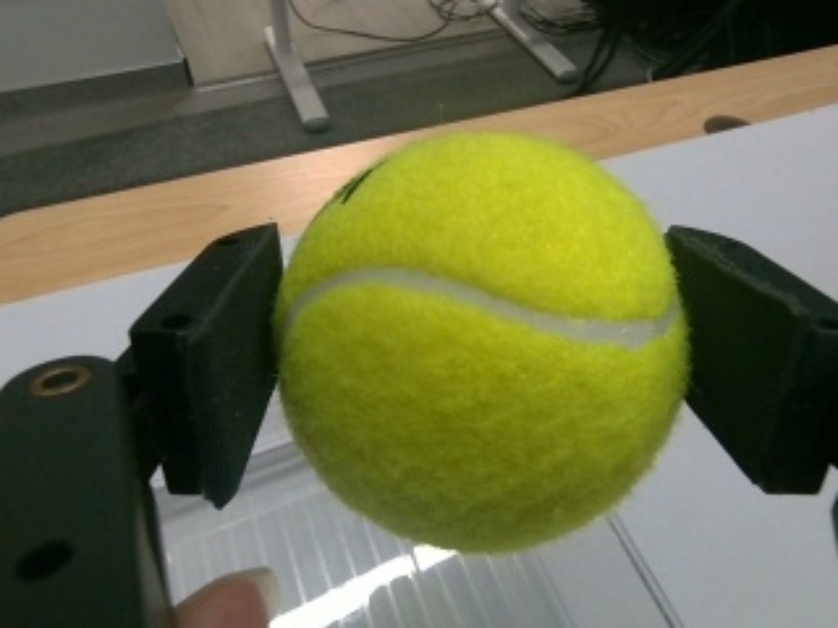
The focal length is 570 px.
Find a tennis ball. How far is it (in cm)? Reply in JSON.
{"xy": [483, 349], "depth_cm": 7.5}
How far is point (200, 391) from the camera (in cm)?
7.6
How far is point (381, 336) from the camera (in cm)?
7.9
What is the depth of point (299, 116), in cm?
148.8
